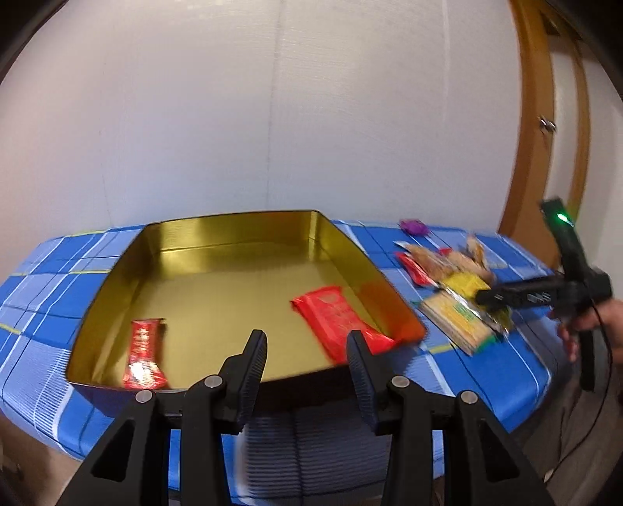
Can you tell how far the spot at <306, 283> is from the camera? Around 289 millimeters
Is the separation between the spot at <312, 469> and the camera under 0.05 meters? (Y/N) N
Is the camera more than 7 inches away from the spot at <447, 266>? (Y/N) Y
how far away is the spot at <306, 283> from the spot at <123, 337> Around 219 millimeters
